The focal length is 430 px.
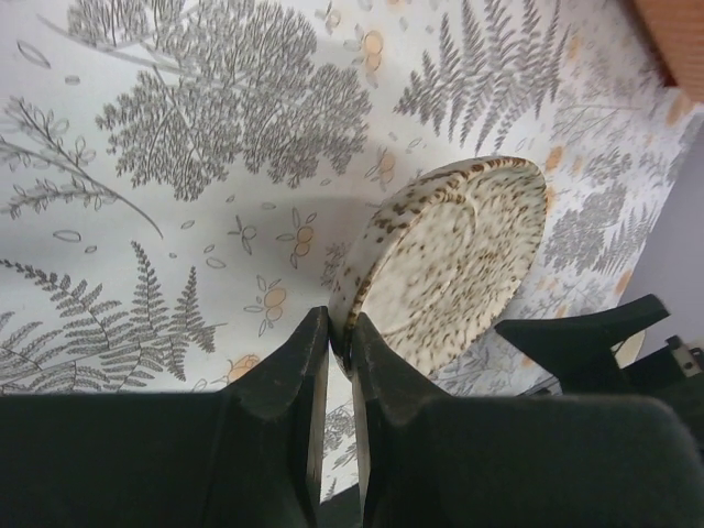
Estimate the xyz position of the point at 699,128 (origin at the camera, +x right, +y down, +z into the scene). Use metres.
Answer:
(0.439, -0.172, 0.526)

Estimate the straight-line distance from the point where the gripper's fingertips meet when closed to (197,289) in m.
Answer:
0.081

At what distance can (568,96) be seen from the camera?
0.318 meters

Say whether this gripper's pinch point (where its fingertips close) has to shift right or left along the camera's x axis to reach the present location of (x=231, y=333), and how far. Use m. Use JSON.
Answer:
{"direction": "left", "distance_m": 0.055}

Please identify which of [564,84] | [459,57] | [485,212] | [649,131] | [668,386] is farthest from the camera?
[649,131]

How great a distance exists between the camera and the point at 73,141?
14.4 centimetres

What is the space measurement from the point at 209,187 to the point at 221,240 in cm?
2.5

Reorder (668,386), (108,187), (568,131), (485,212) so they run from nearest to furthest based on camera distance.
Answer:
(108,187) → (485,212) → (668,386) → (568,131)

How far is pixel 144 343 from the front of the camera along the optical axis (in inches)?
7.53

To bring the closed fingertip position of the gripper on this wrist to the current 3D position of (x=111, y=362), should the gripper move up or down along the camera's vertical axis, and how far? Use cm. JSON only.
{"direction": "down", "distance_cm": 2.3}

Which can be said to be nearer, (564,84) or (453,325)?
(453,325)

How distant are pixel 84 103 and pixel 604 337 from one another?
14.28 inches

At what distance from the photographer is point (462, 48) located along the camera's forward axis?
23.5cm

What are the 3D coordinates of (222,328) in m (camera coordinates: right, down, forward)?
(-0.060, 0.030, 0.214)

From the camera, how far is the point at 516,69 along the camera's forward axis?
27.0 cm

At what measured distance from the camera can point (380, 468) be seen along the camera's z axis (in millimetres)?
57

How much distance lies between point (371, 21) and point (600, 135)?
28.0cm

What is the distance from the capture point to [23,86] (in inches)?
5.15

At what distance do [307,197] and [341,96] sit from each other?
50 millimetres

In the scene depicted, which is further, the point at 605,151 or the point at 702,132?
the point at 702,132

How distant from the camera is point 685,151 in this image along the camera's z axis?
53.2cm

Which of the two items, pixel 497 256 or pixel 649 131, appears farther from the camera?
pixel 649 131

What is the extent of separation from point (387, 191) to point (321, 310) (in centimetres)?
11.9

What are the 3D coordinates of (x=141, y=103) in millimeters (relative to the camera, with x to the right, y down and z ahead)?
(-72, -58, 152)

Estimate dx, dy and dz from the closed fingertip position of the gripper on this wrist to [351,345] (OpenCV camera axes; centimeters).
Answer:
(0.4, 0.6, -1.9)

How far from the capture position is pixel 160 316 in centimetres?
19.0
